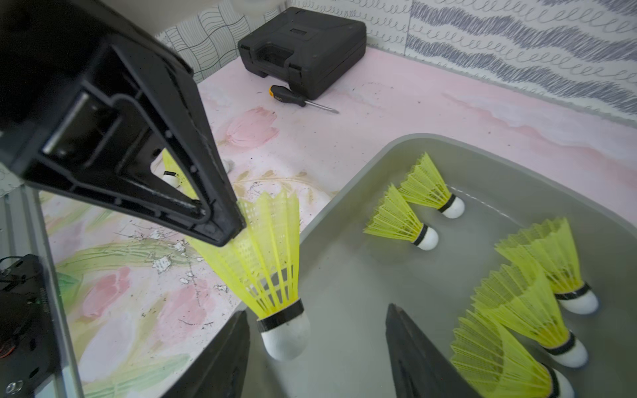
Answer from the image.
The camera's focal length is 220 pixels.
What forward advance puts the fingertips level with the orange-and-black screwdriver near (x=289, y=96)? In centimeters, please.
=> 41.4
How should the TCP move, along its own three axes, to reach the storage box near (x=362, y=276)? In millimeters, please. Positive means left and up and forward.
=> -53, -110, 133
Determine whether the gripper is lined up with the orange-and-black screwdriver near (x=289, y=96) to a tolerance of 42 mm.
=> no
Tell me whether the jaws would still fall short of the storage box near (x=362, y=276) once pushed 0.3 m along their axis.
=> no
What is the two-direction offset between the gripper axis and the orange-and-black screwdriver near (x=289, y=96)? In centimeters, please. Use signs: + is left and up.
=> 5.6, 5.4
